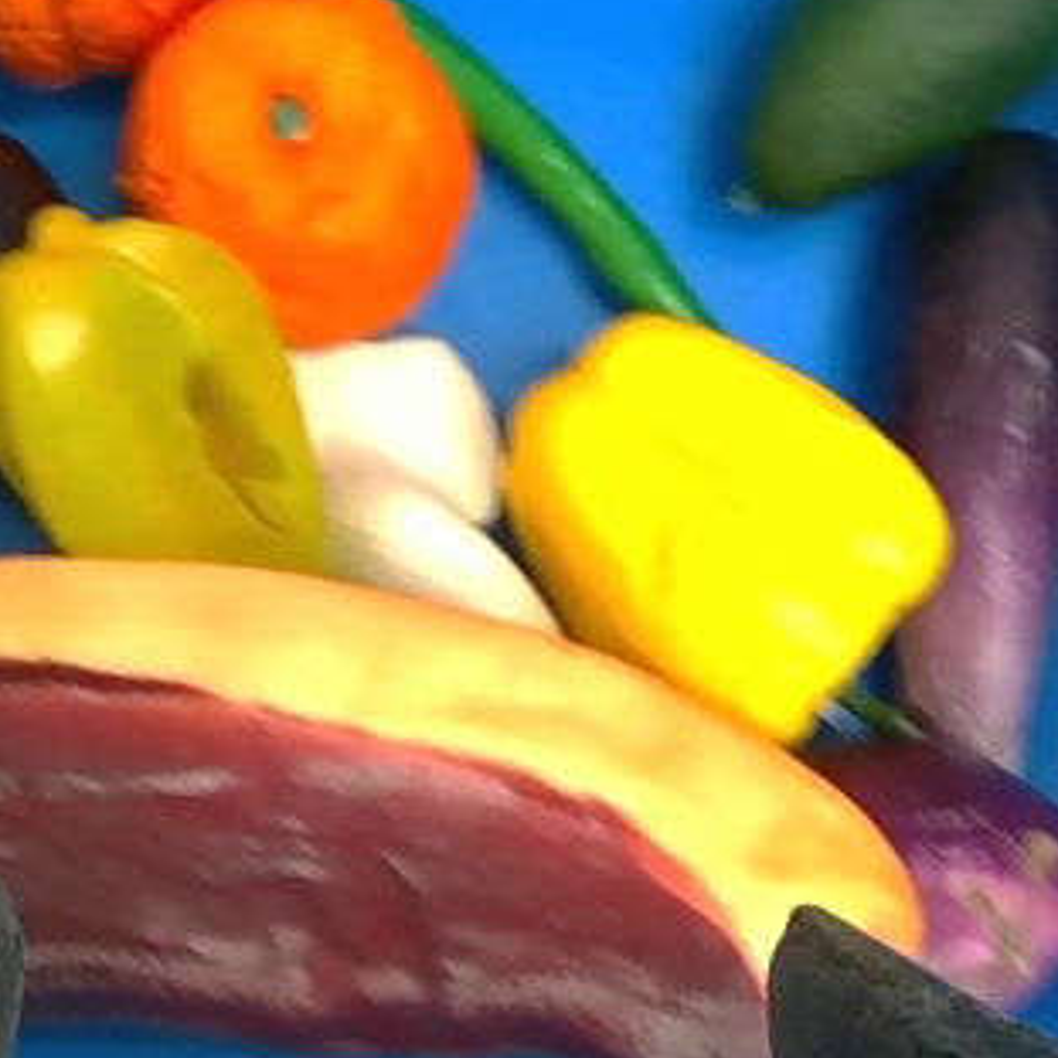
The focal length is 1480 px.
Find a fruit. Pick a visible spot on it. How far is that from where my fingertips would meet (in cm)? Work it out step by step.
Where the fingertips would meet: pixel (386, 938), depth ≈ 14.9 cm
Fruit: pixel (297, 134), depth ≈ 27.9 cm
Ahead = object depth - fingertip depth = 27.9 - 14.9 = 13.0 cm
Right of the fingertips ≈ -1.9 cm
Down from the fingertips ≈ -13.6 cm
Distance = √(ahead² + right² + down²) = √(13.0² + (-1.9)² + (-13.6)²) = 18.9 cm
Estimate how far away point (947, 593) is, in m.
0.316
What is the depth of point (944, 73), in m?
0.300
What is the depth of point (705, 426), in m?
0.284
